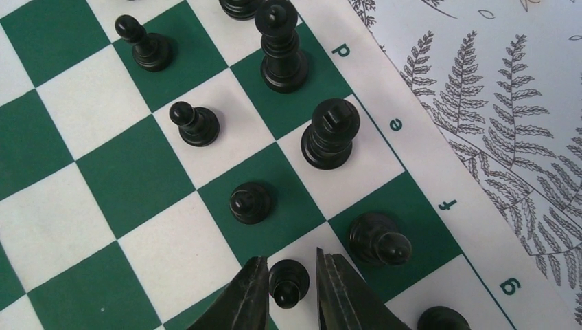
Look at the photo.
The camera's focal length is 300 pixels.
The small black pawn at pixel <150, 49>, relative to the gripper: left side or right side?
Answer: Left
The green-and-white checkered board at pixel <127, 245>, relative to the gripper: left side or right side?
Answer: Left
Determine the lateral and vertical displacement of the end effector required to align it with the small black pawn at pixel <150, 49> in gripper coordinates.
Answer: Left by 59 mm; up by 64 mm
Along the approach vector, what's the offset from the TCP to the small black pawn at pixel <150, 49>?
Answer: 50 mm
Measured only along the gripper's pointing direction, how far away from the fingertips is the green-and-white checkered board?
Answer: 17 mm
